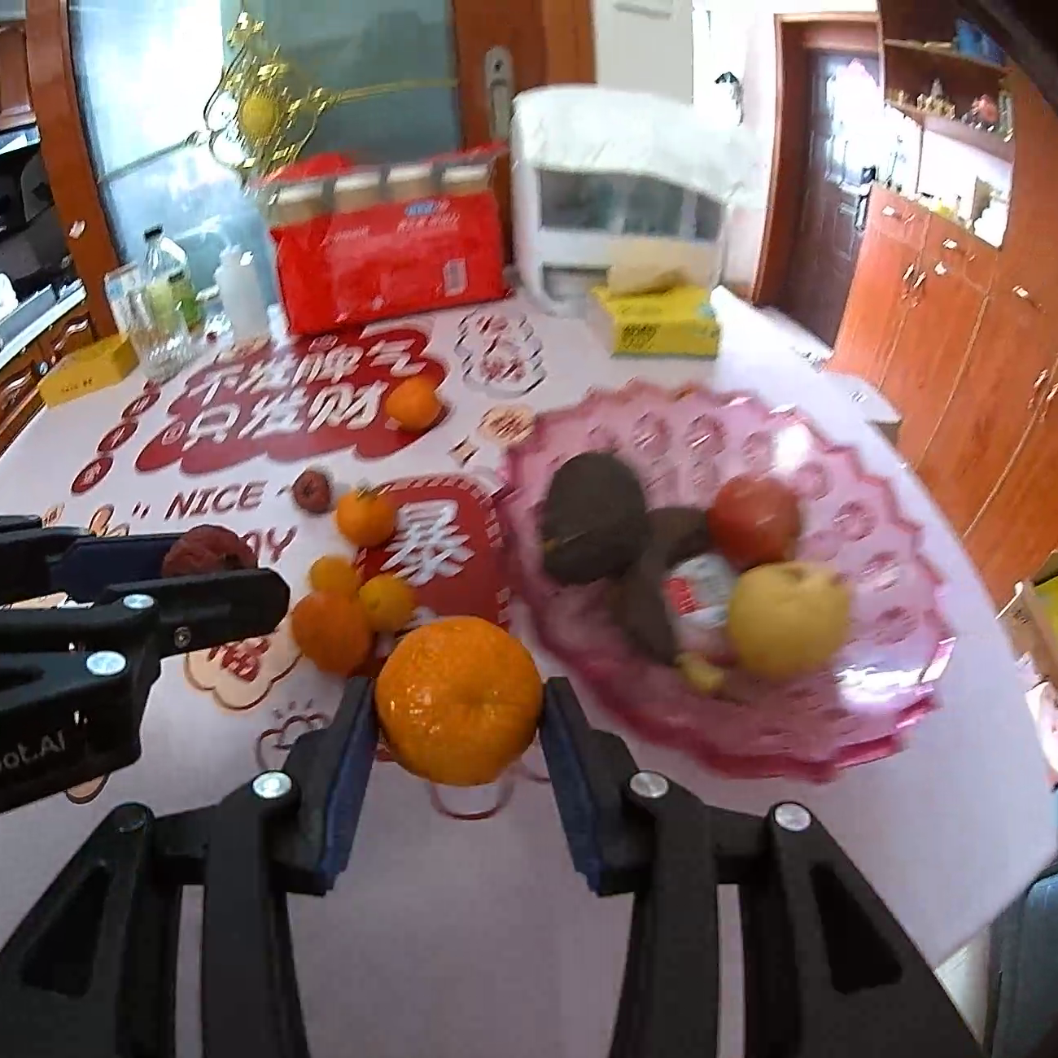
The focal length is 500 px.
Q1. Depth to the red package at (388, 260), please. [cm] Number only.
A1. 51.3

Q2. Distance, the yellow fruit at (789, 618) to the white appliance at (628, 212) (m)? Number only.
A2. 0.508

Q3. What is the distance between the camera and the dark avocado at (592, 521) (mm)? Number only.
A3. 217

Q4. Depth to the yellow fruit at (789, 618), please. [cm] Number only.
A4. 19.4

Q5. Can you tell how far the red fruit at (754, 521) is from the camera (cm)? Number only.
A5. 24.5

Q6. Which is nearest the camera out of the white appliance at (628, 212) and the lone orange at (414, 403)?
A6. lone orange

